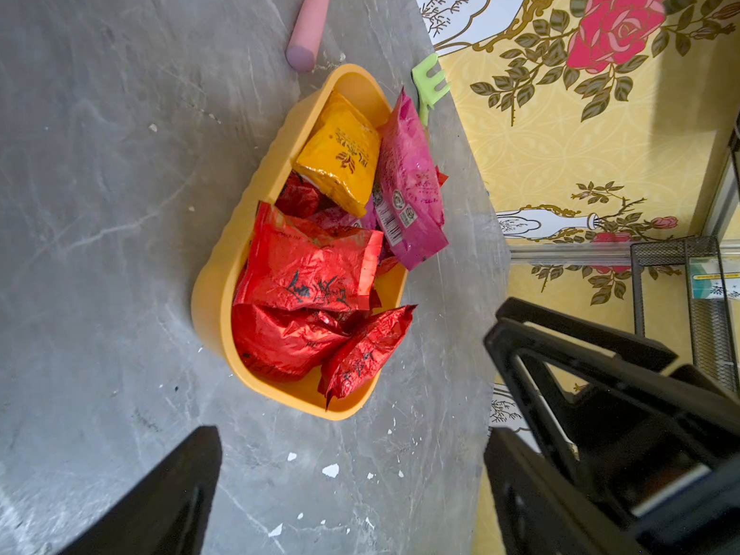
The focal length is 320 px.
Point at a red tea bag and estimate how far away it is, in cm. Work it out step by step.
Pixel: (356, 363)
Opposite edges: (324, 395), (410, 305)
Span in pixels = sqrt((410 - 324)^2 + (395 - 305)^2) = 124 px
Actual span ≈ 8.8 cm
Distance from the camera = focal length * actual span / span in pixels = 320 * 8.8 / 124 = 22.7 cm
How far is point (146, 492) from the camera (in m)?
0.070
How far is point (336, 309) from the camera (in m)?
0.202
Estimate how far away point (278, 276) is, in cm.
17.4
